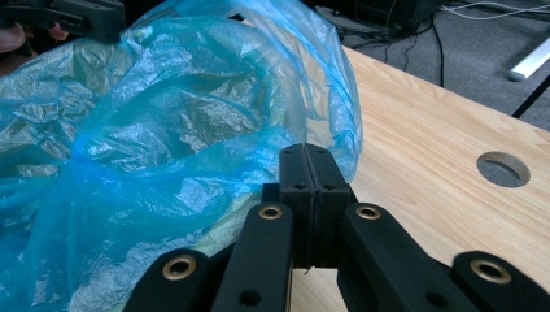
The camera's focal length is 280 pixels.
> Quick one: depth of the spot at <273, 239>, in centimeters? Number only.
6.3
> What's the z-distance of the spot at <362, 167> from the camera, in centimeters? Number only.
34.5
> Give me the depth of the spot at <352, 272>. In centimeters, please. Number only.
7.1
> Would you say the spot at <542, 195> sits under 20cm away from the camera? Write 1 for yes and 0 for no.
0
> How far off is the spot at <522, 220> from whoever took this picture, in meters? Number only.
0.279
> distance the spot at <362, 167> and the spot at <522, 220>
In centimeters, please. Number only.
16.2
